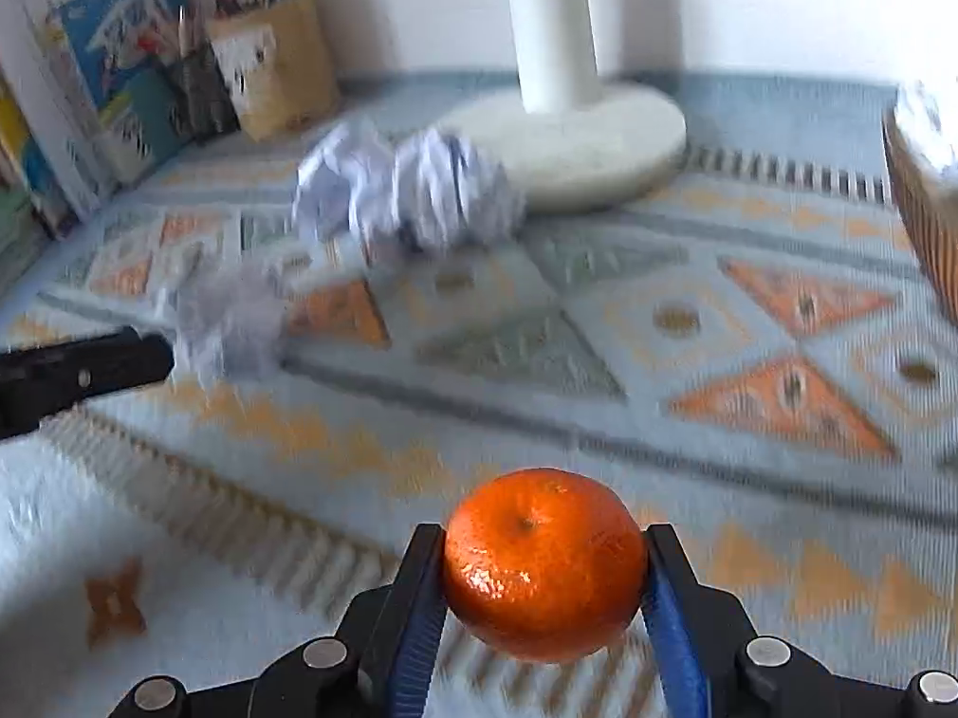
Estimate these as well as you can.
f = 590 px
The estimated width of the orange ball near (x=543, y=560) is 1.4 in.
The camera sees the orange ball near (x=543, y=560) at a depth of 3.7 in.
